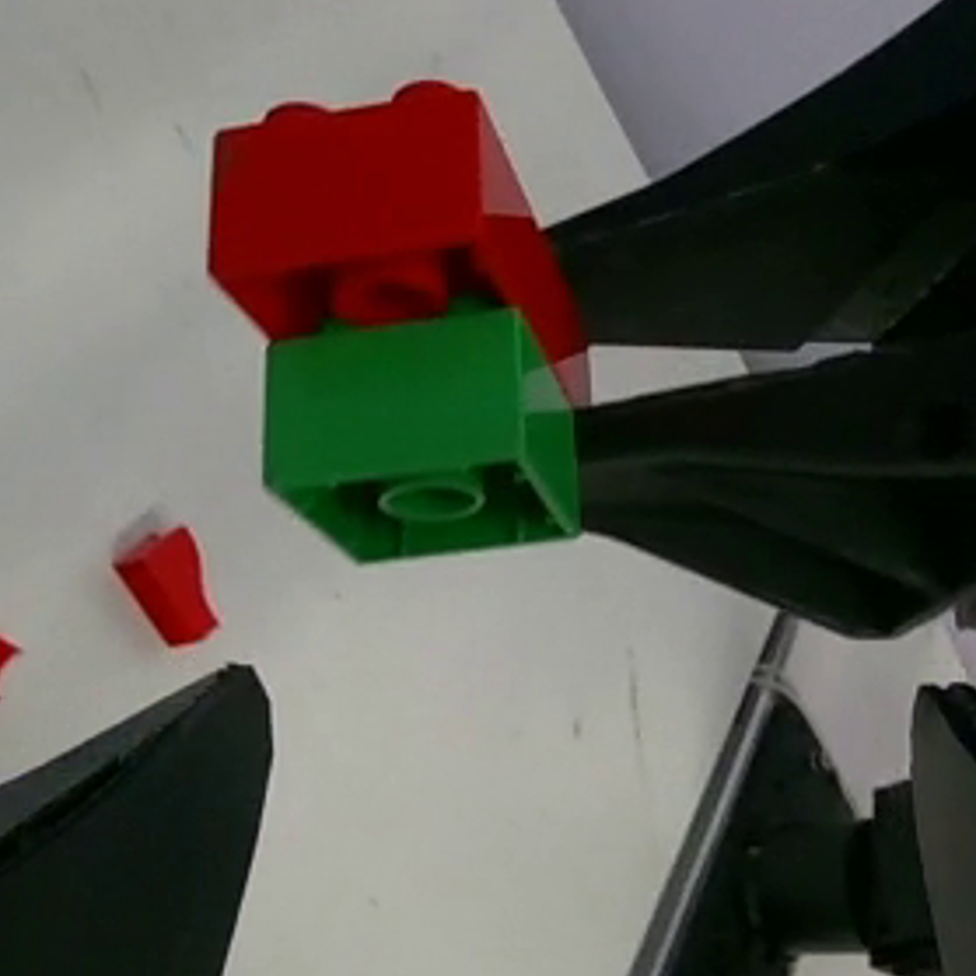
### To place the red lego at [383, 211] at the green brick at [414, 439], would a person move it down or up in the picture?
down

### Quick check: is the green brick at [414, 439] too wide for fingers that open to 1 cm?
yes

